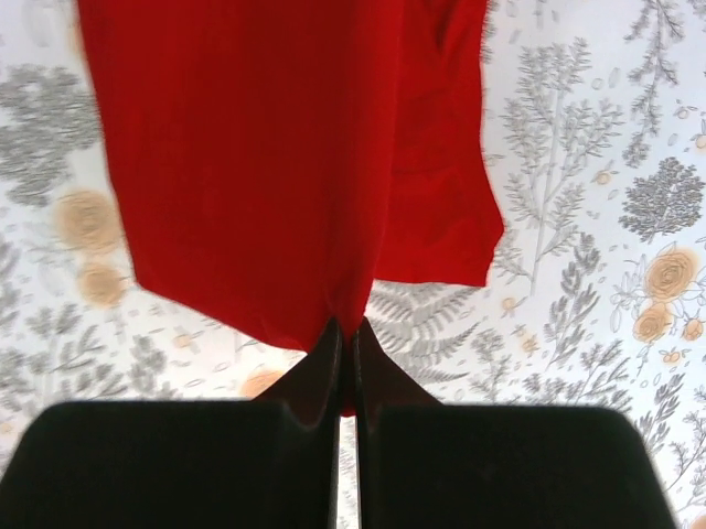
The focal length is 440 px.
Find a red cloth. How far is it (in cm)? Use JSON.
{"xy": [292, 142], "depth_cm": 24.9}
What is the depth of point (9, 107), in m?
0.246
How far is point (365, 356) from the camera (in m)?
0.105
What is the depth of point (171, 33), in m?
0.231
